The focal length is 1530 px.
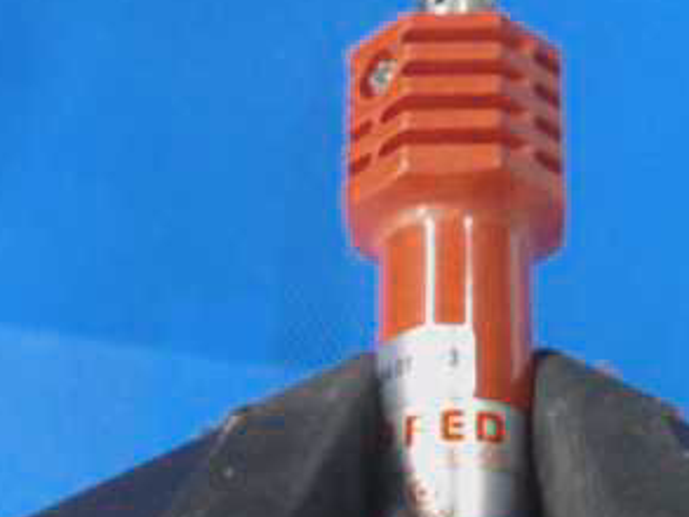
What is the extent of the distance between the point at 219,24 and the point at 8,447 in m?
0.079

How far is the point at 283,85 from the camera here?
0.253 metres

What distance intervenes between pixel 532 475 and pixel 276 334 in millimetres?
87

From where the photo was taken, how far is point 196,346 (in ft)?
0.767

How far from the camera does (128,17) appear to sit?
0.872ft

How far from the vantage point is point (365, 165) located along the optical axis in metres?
0.159

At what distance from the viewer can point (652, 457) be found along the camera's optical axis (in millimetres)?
112

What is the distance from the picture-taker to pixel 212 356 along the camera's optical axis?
0.232 m

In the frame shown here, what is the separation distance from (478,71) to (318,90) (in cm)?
9.7

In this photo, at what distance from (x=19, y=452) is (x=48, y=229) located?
3.8 centimetres

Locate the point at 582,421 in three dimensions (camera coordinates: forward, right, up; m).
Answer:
(0.125, 0.020, -0.013)

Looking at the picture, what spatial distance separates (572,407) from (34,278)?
13.4 centimetres

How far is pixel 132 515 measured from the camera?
102 mm

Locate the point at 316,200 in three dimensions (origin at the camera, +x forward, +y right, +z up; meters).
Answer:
(0.242, -0.004, 0.009)

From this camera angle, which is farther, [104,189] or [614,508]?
[104,189]

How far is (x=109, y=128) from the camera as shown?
10.07 inches

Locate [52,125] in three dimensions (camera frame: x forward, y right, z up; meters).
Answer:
(0.258, -0.048, 0.022)

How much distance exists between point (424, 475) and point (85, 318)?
0.104 meters

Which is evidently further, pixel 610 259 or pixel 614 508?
pixel 610 259

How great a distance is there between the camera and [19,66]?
265mm
